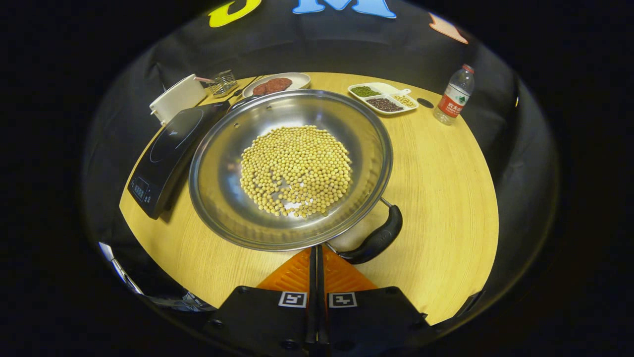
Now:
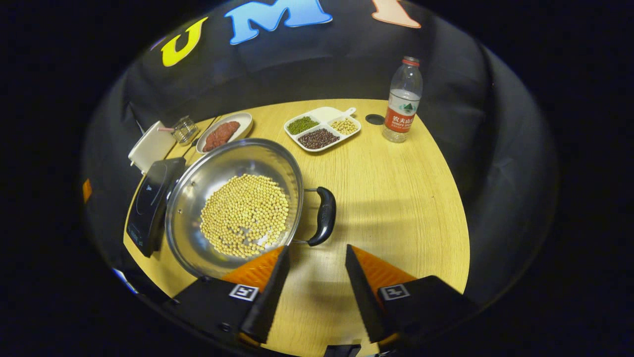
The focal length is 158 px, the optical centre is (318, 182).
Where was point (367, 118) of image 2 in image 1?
[418, 100]
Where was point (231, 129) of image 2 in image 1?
[285, 83]
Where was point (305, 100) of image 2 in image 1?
[359, 75]
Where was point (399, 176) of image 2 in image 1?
[451, 149]
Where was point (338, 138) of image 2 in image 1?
[401, 108]
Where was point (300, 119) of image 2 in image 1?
[360, 87]
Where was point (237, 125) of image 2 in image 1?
[289, 81]
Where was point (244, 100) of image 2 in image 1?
[295, 64]
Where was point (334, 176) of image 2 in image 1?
[404, 137]
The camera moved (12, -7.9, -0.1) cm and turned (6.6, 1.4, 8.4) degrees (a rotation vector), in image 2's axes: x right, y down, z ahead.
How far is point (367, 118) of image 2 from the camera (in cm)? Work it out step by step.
Same point in image 1: (418, 100)
Lens distortion: too large to triangulate
Depth by eye: about 39.2 cm
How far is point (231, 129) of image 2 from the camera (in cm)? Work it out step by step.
Same point in image 1: (285, 83)
Lens distortion: too large to triangulate
Depth by eye: about 41.9 cm
